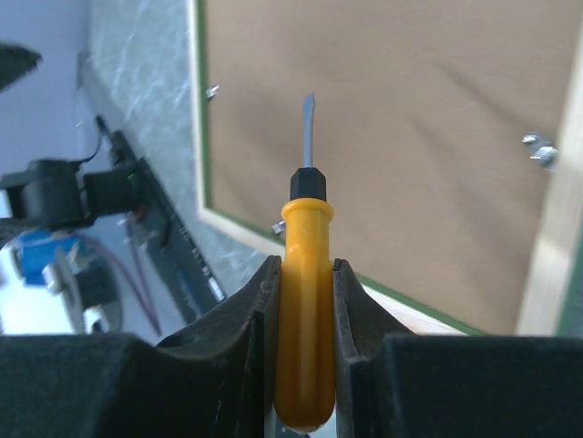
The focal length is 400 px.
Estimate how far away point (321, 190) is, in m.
0.148
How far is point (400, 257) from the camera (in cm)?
23.9
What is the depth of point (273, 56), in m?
0.291
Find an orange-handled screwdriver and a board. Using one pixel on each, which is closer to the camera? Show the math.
Orange-handled screwdriver: pixel (305, 383), depth ≈ 10.5 cm
Board: pixel (437, 77), depth ≈ 20.1 cm
Depths: 10.5 < 20.1
Answer: orange-handled screwdriver
